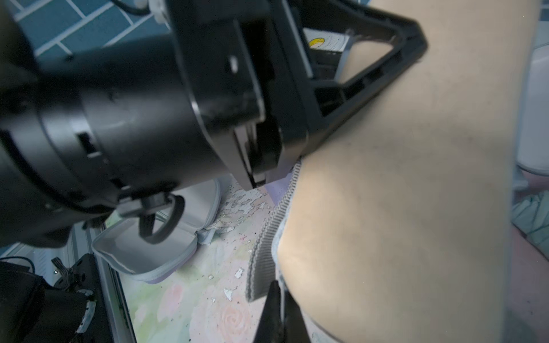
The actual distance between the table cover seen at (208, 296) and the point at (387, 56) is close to 28.4 cm.
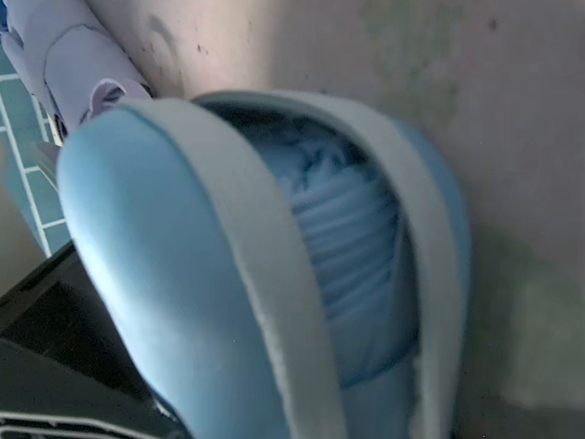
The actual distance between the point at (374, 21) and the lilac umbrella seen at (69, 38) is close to 16.9 cm.
